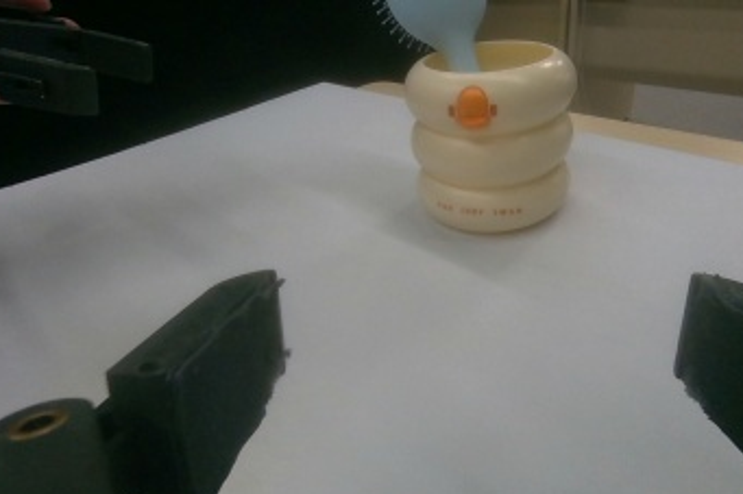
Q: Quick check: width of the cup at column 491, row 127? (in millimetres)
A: 96 mm.
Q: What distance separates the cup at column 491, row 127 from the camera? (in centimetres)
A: 25.6 cm.
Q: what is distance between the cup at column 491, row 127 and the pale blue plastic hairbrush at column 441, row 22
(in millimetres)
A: 77 mm.
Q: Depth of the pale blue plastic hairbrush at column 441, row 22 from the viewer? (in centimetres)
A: 28.0 cm.
